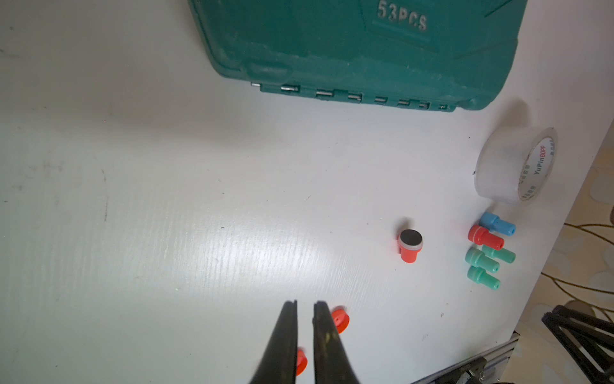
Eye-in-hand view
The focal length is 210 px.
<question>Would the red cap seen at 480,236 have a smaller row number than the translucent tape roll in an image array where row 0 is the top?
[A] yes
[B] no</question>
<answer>[B]</answer>
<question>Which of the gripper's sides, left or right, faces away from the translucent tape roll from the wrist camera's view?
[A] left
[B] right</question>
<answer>[A]</answer>
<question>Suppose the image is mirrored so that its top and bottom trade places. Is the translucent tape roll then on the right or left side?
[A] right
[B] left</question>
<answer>[A]</answer>
